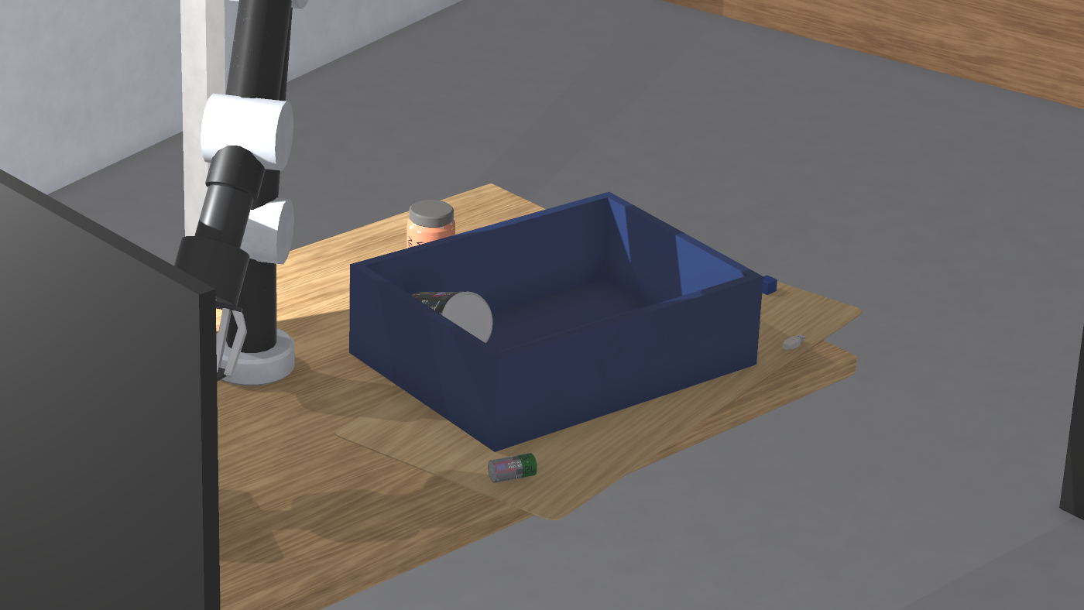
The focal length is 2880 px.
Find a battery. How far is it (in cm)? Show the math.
Location: (512, 467)
Edge pixels: (489, 472), (536, 463)
Span in the image = √((536 - 489)² + (472 - 463)²) = 48 px
Real span ≈ 5.6 cm
Distance from the camera = focal length · real span / span in the image = 2880 · 5.6 / 48 = 336.0 cm
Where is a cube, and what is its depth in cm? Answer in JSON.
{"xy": [769, 285], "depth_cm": 371.2}
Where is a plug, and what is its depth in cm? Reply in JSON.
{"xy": [793, 342], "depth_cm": 357.5}
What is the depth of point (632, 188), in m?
6.289
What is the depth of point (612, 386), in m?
3.398
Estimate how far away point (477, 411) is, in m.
3.327
